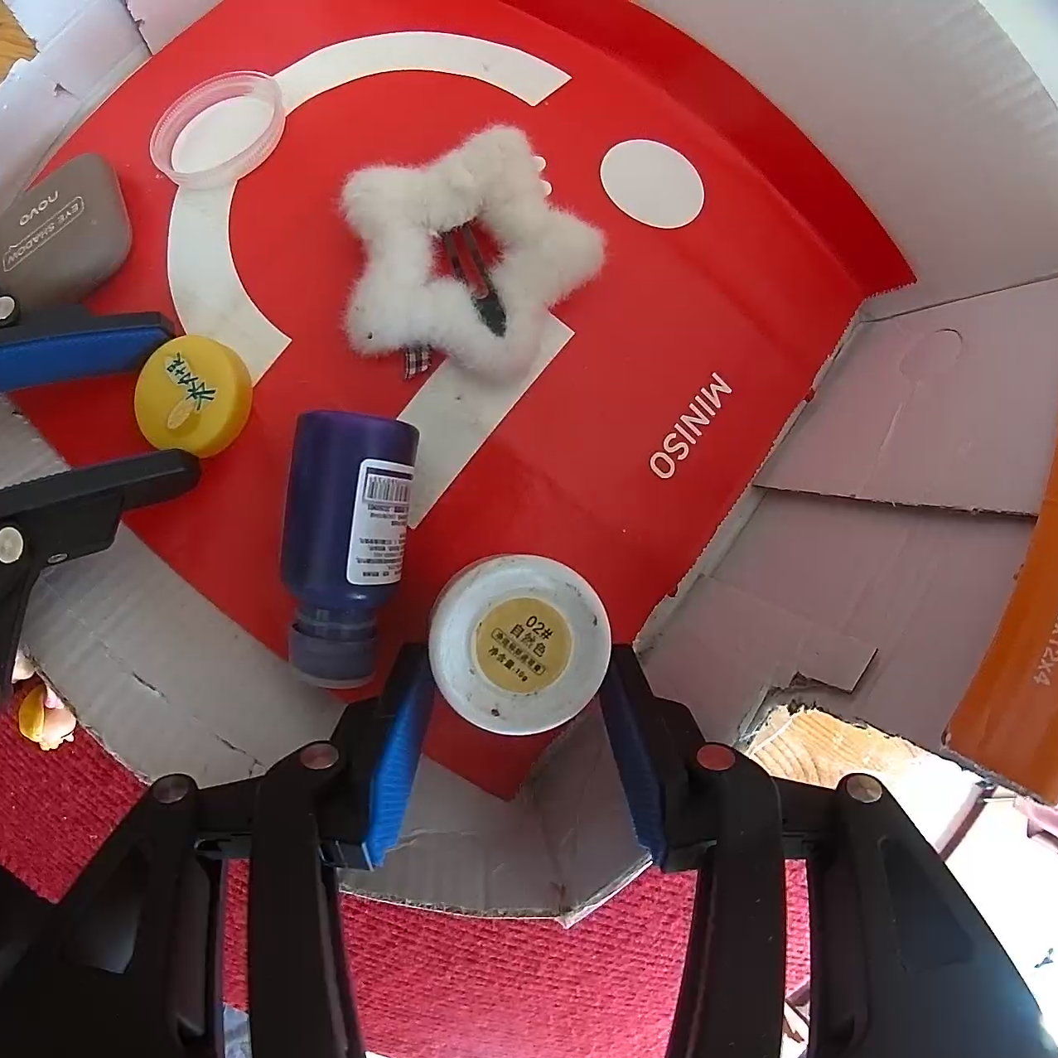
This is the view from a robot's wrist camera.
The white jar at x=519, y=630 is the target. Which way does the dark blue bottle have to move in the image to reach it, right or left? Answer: Right.
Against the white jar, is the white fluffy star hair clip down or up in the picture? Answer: Up.
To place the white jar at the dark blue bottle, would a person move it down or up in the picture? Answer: Up.
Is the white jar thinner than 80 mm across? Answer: Yep.
